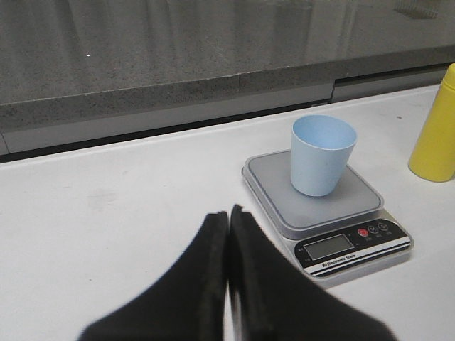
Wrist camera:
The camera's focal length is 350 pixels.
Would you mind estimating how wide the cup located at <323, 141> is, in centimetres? 7 centimetres
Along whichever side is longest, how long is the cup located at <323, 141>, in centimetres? 10 centimetres
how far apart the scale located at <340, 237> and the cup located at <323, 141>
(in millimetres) 119 millimetres
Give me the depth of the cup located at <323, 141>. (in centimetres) 44 centimetres
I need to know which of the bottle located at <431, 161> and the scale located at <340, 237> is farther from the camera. the bottle
